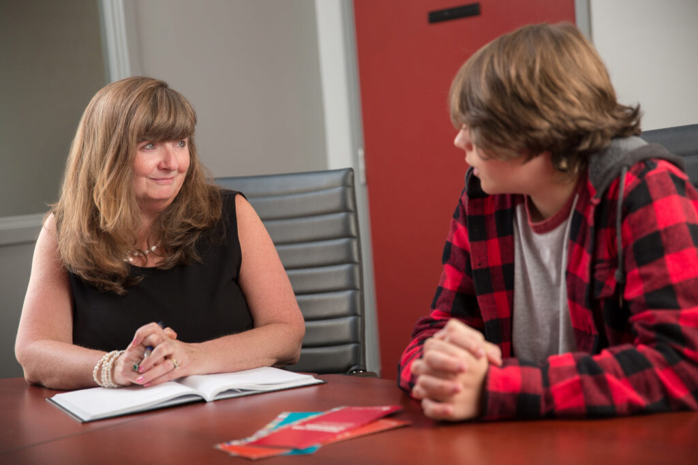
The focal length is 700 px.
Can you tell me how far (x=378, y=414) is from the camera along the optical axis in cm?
98

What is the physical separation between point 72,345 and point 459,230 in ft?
2.71

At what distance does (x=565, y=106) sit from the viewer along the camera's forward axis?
102 centimetres

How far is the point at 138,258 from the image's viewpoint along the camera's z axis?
1.64 m

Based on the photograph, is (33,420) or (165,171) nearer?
(33,420)

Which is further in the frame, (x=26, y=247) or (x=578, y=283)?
(x=26, y=247)

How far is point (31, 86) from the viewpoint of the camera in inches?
102

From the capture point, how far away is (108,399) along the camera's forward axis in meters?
1.22

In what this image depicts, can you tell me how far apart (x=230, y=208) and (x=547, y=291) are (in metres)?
0.85

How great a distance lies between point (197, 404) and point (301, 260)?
886 mm

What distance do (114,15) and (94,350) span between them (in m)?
1.74

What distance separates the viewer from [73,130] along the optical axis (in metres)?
2.71

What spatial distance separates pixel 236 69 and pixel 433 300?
7.46 ft

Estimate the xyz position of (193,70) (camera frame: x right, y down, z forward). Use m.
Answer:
(-0.68, -0.70, 3.05)

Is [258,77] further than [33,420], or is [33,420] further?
[258,77]

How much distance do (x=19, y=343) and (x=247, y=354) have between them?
19.8 inches

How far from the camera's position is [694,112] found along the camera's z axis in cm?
264

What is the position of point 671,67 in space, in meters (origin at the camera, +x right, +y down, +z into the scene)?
(1.23, -0.63, 2.67)

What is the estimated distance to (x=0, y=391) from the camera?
56.6 inches

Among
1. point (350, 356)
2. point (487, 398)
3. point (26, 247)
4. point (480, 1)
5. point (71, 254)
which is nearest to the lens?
point (487, 398)

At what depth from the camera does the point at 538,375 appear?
92 cm

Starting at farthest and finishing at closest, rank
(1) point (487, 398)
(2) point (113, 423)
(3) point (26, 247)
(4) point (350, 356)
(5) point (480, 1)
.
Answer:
(5) point (480, 1) > (3) point (26, 247) > (4) point (350, 356) > (2) point (113, 423) > (1) point (487, 398)

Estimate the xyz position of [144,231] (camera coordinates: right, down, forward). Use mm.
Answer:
(-489, -2, 1683)
